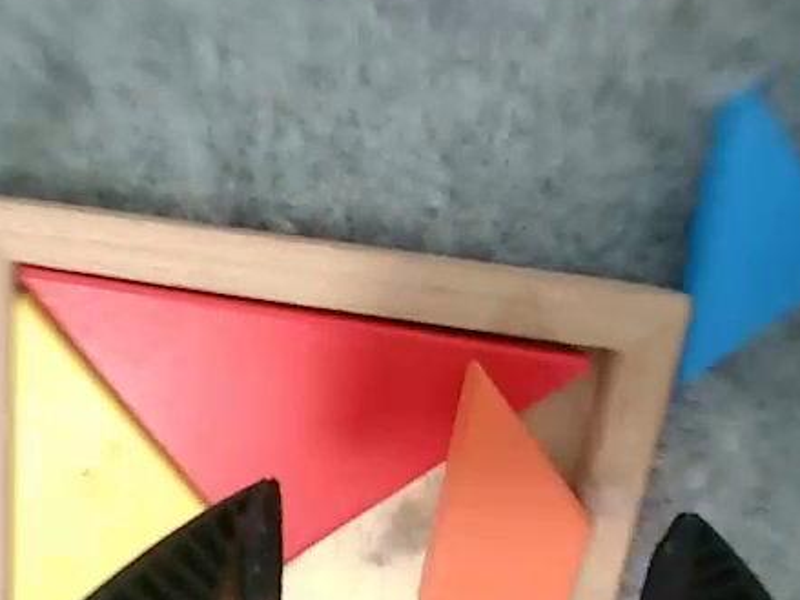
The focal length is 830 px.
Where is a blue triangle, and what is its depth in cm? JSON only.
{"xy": [760, 245], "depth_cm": 13.0}
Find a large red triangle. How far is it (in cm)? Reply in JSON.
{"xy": [277, 383], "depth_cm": 14.0}
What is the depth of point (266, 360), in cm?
13.9
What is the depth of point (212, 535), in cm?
11.2
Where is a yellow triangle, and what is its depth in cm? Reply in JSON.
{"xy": [79, 482], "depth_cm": 14.9}
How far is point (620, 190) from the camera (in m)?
0.14
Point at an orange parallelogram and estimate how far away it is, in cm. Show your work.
Pixel: (500, 544)
Opposite edges: (430, 531), (580, 564)
Apparent span = √((580 − 430)² + (564 − 531)²) = 154 px
Real span ≈ 2.7 cm
Depth = focal length × real span / apparent span = 830 × 2.7 / 154 = 14.6 cm
